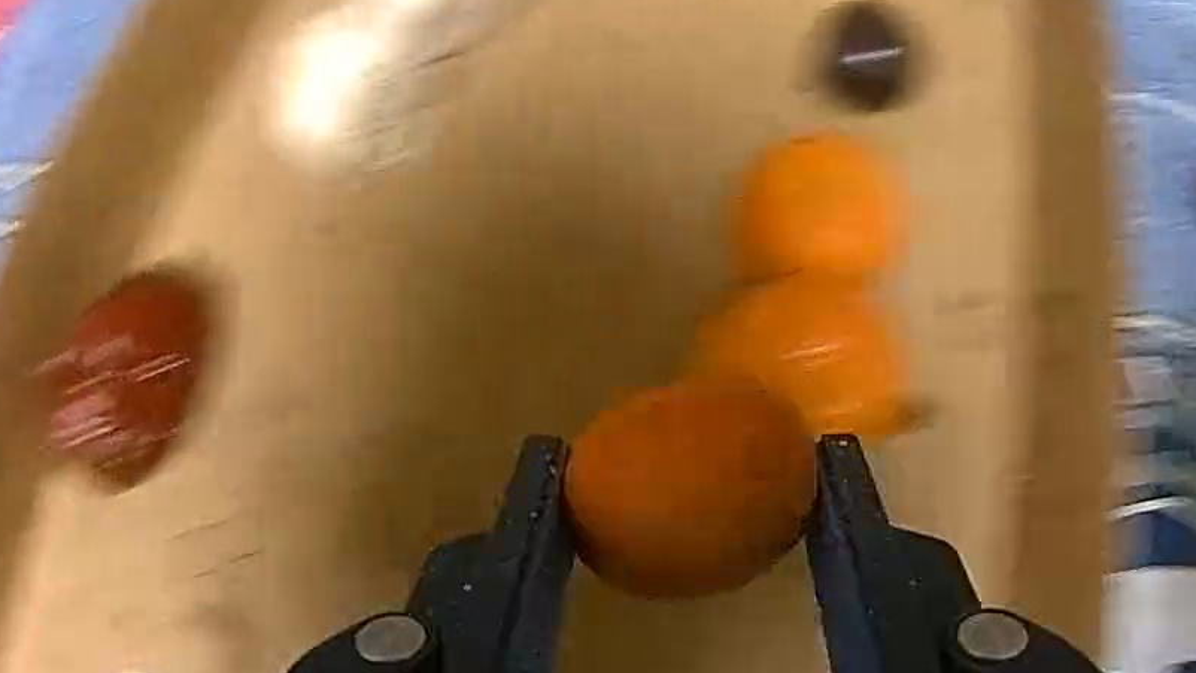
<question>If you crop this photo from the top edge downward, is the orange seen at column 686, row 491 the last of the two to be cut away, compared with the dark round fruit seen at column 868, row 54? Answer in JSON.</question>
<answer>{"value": "yes"}</answer>
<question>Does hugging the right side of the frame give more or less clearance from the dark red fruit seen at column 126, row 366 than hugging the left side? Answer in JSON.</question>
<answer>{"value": "more"}</answer>
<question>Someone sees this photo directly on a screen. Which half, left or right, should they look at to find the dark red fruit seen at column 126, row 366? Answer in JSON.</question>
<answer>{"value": "left"}</answer>
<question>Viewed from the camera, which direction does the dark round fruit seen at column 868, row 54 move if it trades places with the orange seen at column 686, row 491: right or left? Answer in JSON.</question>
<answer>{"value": "left"}</answer>
